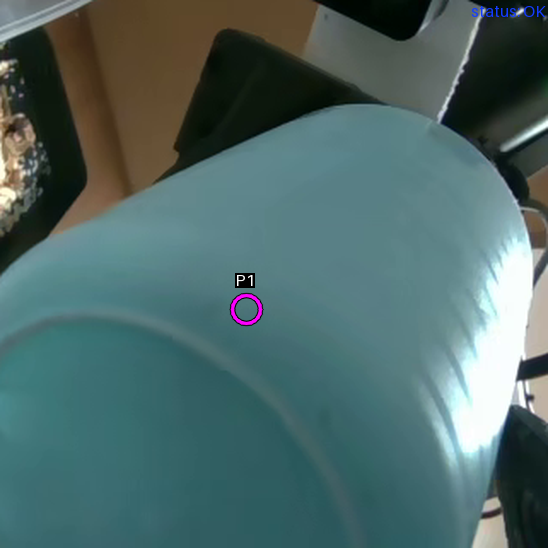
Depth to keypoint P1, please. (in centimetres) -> approx. 5.1 cm
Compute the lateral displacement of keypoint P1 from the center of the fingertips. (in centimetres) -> left 0.2 cm
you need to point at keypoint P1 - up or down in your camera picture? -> up
